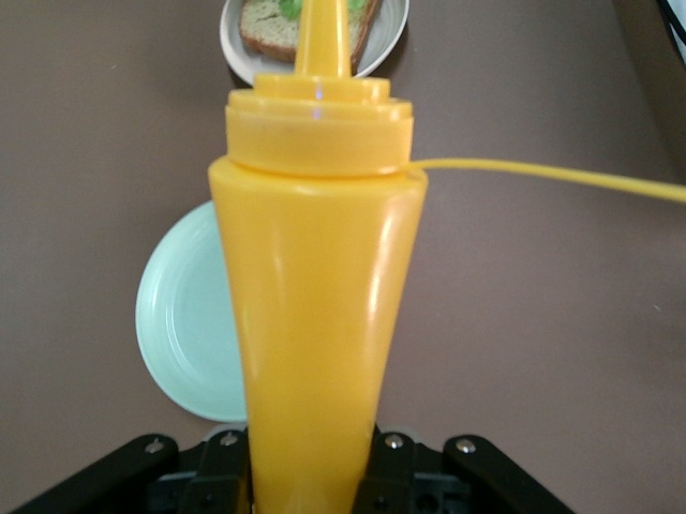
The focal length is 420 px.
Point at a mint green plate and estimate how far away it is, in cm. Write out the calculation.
Position in the image: (184, 316)
Endpoints: (169, 230), (200, 416)
Size in the image = sqrt((200 - 169)^2 + (416 - 230)^2) = 189 px
Physical size: about 16.9 cm
Depth = focal length * physical size / size in the image = 420 * 16.9 / 189 = 37.6 cm
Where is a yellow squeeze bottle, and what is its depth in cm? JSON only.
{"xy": [317, 197], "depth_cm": 7.2}
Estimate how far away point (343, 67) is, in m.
0.076
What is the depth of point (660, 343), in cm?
31.5
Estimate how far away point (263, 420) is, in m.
0.098
